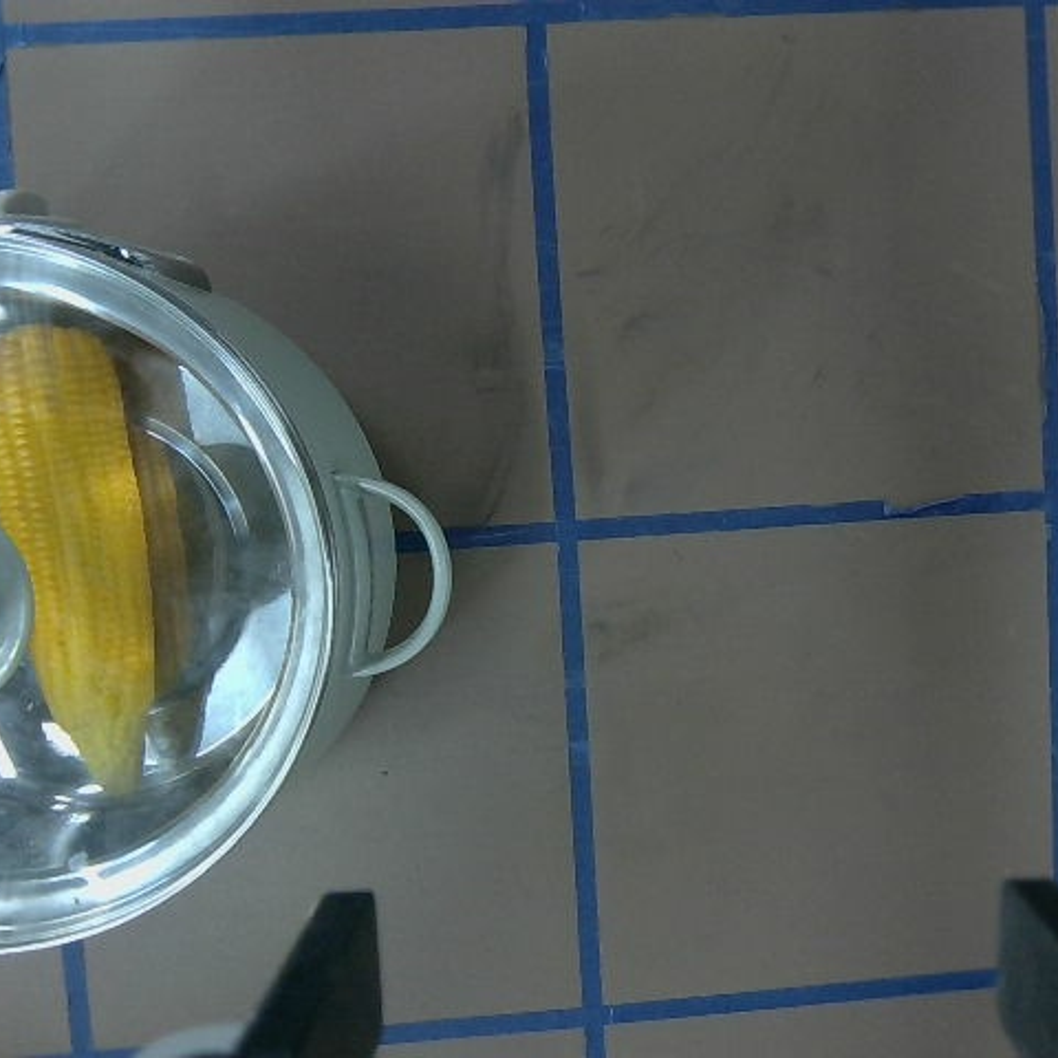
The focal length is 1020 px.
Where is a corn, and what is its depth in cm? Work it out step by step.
Pixel: (49, 402)
Edges: (31, 327), (130, 790)
Size in the image = sqrt((130 - 31)^2 + (790 - 327)^2) = 473 px
Physical size: about 17.3 cm
Distance from the camera = focal length * physical size / size in the image = 1020 * 17.3 / 473 = 37.3 cm
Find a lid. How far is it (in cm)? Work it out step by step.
Pixel: (111, 560)
Edges: (112, 261), (112, 924)
Size in the image = 924 - 261 = 663 px
Physical size: about 22.6 cm
Distance from the camera = focal length * physical size / size in the image = 1020 * 22.6 / 663 = 34.8 cm
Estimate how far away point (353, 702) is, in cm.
40.6
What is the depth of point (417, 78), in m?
0.464
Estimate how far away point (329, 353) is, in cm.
47.0
